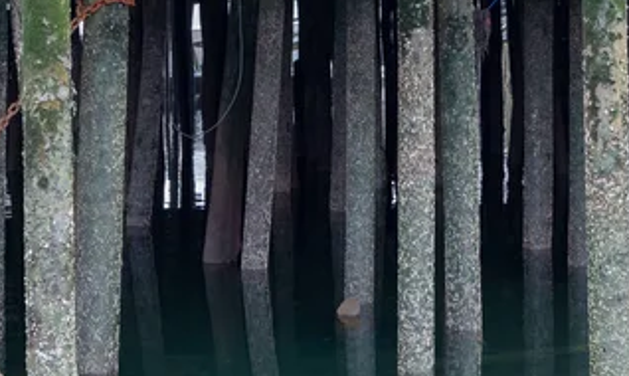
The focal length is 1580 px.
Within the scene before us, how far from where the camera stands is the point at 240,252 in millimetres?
13358

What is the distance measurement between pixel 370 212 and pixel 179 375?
5.51 feet

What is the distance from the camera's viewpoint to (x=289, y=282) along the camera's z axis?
1279 centimetres

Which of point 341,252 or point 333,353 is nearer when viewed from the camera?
point 333,353

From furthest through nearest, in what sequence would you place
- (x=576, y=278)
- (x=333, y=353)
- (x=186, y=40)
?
1. (x=186, y=40)
2. (x=576, y=278)
3. (x=333, y=353)

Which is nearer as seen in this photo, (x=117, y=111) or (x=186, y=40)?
(x=117, y=111)

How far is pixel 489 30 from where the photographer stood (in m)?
21.7

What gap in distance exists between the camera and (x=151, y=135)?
46.2 feet

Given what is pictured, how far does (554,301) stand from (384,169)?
6.99 m

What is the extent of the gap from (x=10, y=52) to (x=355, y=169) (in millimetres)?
10841

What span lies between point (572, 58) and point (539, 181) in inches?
52.9

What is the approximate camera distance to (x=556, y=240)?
1473 cm

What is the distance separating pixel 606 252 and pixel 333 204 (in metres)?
8.96

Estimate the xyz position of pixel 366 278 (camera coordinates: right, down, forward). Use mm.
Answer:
(360, 618, 10925)

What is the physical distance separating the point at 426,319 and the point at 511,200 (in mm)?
9341

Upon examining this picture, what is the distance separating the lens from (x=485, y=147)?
21.2m

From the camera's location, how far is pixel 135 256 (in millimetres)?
13895

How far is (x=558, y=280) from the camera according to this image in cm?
1242

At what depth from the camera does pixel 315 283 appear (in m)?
12.7

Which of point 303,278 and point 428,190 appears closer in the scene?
point 428,190

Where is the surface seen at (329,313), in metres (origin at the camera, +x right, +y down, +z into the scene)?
(0.11, 0.91, 11.47)

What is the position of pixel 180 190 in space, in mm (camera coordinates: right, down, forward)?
(-1618, 36, 19172)

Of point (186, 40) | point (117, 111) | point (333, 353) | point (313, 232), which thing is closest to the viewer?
point (117, 111)
